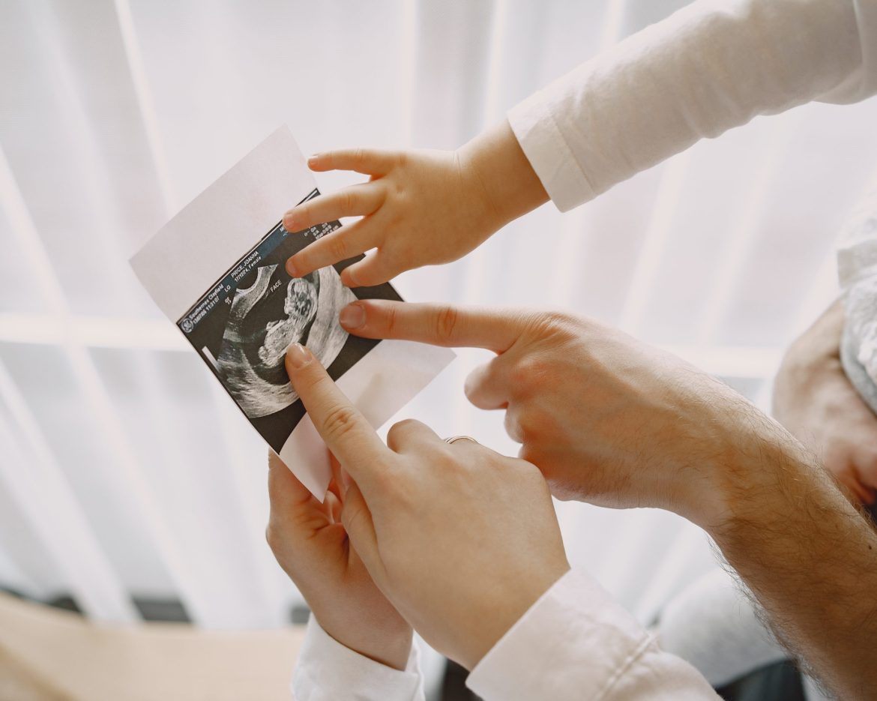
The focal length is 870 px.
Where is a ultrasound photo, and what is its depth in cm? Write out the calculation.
Location: (273, 325)
Endpoints: (240, 408), (318, 193)
Apparent span = sqrt((318 - 240)^2 + (408 - 193)^2) = 229 px
Physical span ≈ 11.0 cm
Depth = focal length * physical span / apparent span = 870 * 11.0 / 229 = 41.8 cm
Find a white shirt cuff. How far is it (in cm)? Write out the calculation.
Location: (549, 153)
Endpoints: (522, 102), (577, 205)
Apparent span = sqrt((577 - 522)^2 + (205 - 102)^2) = 117 px
Physical span ≈ 5.8 cm
Depth = focal length * physical span / apparent span = 870 * 5.8 / 117 = 43.1 cm
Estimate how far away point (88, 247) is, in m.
0.54
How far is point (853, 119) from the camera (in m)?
0.52
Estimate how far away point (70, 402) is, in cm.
63.1
